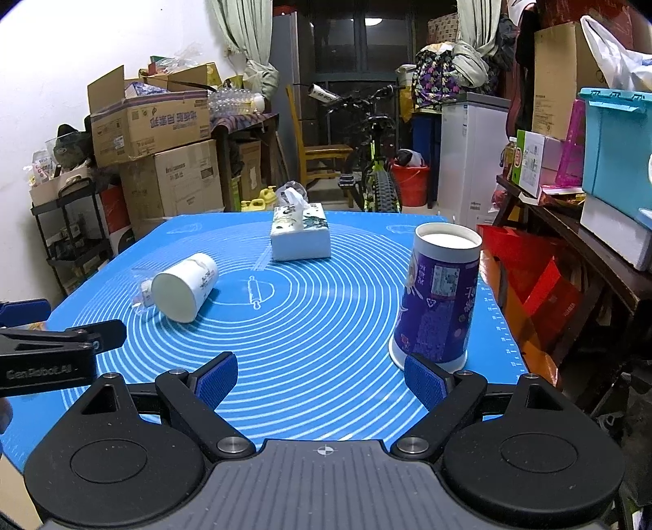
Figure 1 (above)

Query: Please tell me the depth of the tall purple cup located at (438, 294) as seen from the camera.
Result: 223 millimeters
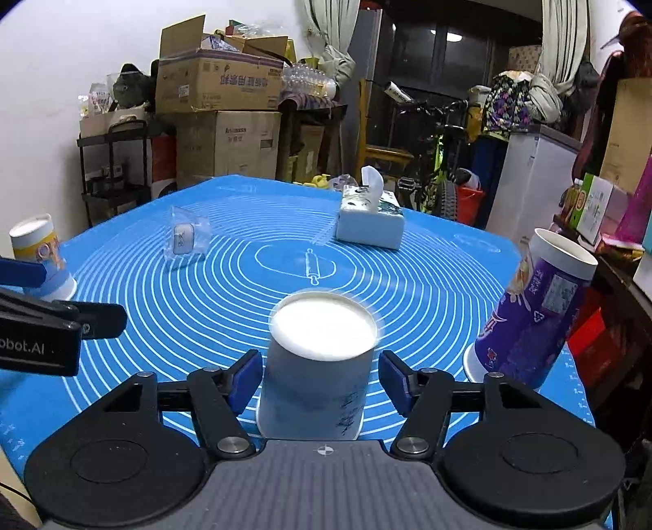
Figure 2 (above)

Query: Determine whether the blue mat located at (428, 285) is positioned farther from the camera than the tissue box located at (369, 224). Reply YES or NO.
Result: NO
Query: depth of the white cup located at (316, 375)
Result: 123 millimeters
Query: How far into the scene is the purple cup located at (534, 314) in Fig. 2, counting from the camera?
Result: 169 millimeters
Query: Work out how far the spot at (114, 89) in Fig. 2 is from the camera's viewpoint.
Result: 794 millimeters
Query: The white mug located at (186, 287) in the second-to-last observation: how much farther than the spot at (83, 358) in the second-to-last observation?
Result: 207 millimeters
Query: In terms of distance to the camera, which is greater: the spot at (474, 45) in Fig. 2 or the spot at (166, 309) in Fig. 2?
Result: the spot at (474, 45) in Fig. 2
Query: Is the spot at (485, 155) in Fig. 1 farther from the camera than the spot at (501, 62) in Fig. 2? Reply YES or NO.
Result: NO
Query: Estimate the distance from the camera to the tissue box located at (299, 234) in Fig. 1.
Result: 447 millimeters
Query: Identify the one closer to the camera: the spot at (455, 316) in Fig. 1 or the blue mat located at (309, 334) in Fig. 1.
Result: the spot at (455, 316) in Fig. 1
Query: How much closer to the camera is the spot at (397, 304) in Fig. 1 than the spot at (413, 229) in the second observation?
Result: 137 millimeters
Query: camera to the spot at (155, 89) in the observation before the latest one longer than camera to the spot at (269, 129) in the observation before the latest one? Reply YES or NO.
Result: NO
